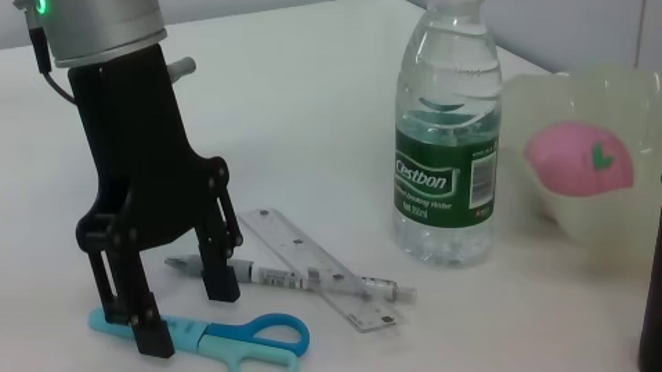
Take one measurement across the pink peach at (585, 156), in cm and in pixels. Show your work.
Physical size ≈ 5.7 cm
Edge pixels: (534, 170), (624, 147)
Size in pixels = √((624 − 534)² + (170 − 147)²) = 93 px
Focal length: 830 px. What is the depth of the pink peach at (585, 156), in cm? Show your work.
Distance from the camera = focal length × physical size ÷ size in pixels = 830 × 5.7 ÷ 93 = 50.9 cm
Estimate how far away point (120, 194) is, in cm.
40.8
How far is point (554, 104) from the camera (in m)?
0.632
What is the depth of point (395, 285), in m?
0.476
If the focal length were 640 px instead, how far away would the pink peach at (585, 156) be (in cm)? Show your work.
Distance from the camera = focal length × physical size ÷ size in pixels = 640 × 5.7 ÷ 93 = 39.2 cm
